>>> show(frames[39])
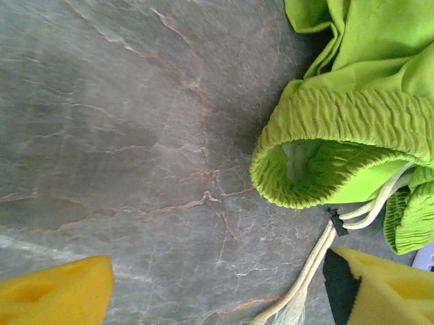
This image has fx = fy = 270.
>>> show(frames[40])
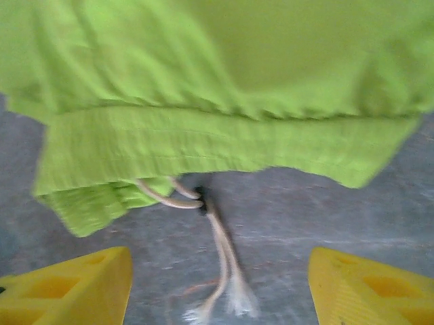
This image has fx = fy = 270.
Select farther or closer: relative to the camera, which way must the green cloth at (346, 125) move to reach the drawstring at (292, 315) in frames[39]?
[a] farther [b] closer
[a] farther
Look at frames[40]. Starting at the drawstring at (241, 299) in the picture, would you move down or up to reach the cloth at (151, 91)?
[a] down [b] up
[b] up
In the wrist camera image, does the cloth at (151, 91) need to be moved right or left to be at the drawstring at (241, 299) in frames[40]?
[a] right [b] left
[a] right
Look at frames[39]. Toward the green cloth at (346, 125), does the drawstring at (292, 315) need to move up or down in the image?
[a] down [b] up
[b] up
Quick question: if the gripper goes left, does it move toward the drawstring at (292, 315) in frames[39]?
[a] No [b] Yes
[a] No
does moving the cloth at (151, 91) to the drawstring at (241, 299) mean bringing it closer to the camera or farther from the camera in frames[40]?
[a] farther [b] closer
[a] farther
